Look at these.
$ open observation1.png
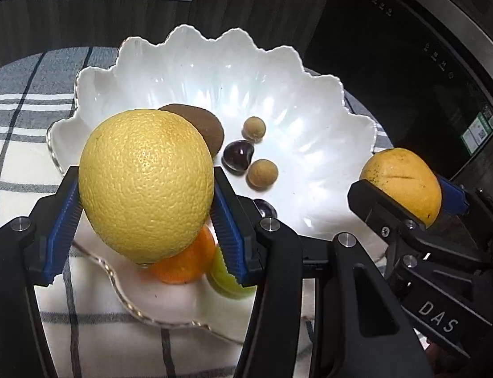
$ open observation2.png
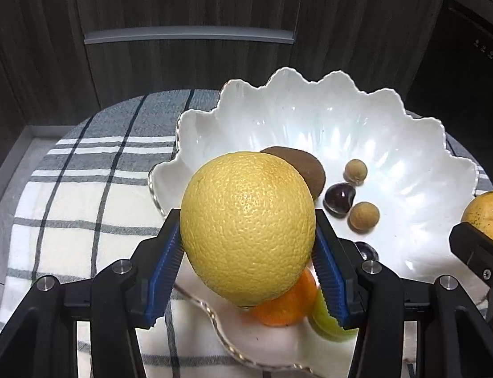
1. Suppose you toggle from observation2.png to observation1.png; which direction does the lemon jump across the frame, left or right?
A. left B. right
A
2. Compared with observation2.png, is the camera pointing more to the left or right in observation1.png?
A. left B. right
B
